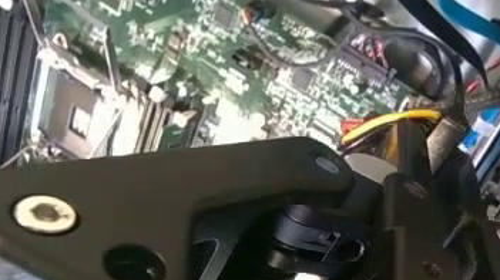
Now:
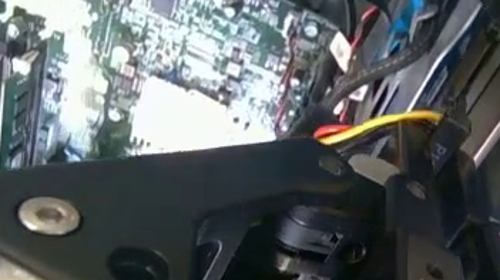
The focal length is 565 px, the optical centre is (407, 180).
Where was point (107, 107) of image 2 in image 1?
hidden
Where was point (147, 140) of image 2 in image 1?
hidden
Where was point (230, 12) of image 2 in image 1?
[354, 90]
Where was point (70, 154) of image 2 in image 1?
hidden
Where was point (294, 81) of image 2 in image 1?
hidden
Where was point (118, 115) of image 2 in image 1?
hidden
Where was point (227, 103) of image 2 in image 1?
hidden
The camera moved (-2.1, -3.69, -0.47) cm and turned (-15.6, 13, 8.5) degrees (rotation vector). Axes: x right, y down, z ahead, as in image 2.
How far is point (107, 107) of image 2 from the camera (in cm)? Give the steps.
Same point in image 1: hidden, so can't triangulate
Estimated depth ≈ 32.0 cm
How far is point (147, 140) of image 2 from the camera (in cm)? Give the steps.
Same point in image 1: hidden, so can't triangulate
Estimated depth ≈ 32.9 cm
